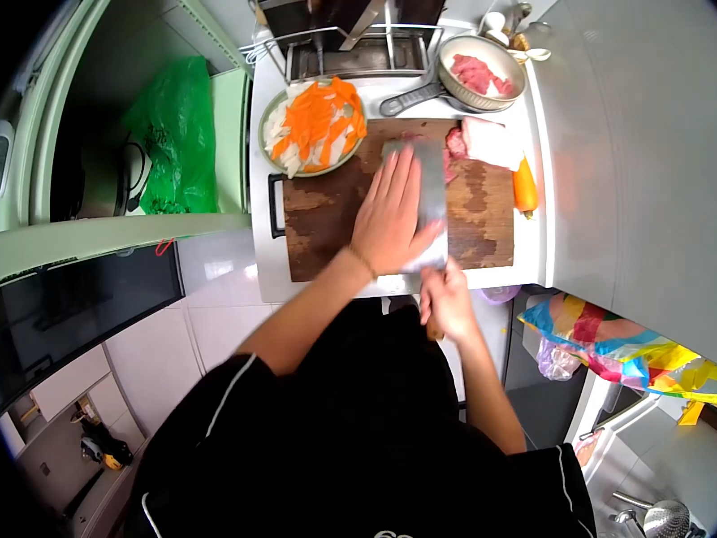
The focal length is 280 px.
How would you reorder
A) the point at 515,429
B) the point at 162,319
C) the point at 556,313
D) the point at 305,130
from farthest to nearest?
1. the point at 162,319
2. the point at 556,313
3. the point at 305,130
4. the point at 515,429

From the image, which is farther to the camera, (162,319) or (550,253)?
(162,319)

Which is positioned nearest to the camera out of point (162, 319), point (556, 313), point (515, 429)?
point (515, 429)

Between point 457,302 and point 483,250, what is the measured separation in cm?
20.0

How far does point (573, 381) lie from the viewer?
2.158ft

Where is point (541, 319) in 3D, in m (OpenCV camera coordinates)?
(0.406, 0.115, 0.516)

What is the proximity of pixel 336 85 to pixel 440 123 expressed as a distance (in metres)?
0.209

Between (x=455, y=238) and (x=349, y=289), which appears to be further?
(x=455, y=238)

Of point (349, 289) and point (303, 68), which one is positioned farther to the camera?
point (303, 68)

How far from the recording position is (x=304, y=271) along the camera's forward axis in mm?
522

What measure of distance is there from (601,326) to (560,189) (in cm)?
31.3

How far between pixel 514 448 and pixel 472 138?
50.9 cm

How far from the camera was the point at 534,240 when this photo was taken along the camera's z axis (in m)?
0.496

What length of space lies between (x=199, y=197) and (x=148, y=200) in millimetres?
183

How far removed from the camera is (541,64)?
37.8cm

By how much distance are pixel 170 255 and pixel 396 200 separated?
1.438 metres

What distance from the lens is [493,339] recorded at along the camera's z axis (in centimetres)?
141.8

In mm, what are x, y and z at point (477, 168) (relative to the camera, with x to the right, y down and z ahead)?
(223, -193, 468)

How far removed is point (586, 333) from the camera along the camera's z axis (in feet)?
1.161

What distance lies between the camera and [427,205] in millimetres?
365

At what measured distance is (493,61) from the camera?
376 mm

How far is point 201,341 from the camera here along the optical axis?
147.9 centimetres

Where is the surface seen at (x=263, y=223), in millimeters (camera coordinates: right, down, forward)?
(-186, -88, 515)
